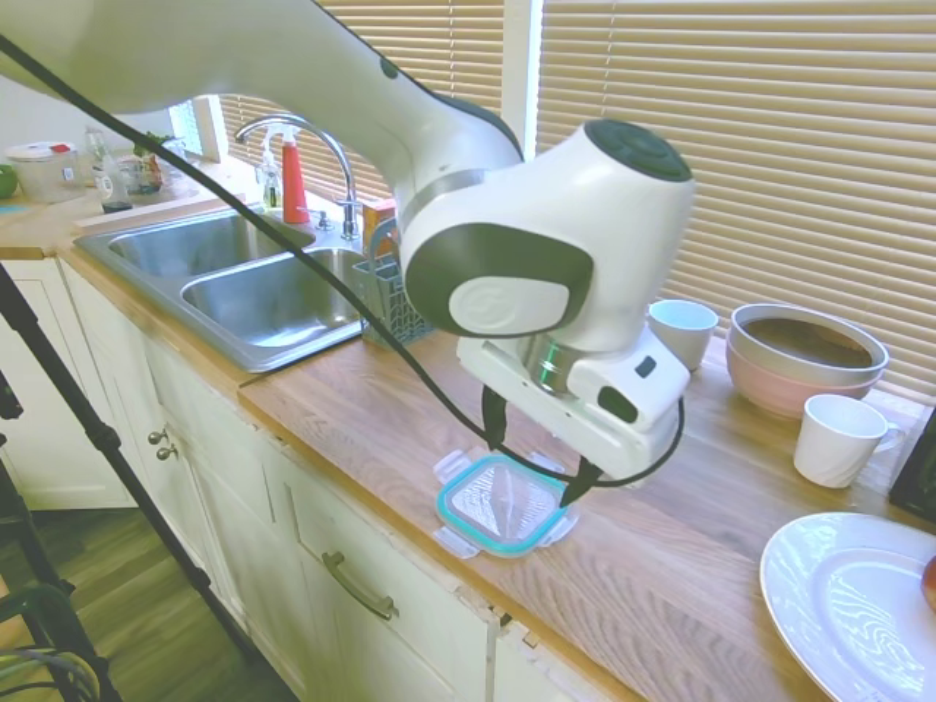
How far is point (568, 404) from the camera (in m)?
0.46
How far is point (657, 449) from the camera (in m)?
0.41
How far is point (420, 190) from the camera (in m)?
0.35
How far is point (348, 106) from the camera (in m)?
0.36
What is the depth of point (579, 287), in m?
0.33
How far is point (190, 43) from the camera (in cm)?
23.3
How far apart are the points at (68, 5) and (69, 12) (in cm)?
0.2
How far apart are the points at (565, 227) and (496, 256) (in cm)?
4.4
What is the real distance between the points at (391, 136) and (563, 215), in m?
0.14
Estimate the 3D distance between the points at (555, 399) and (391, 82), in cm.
26.3
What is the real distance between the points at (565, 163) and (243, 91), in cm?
18.2
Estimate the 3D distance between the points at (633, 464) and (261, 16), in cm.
37.3
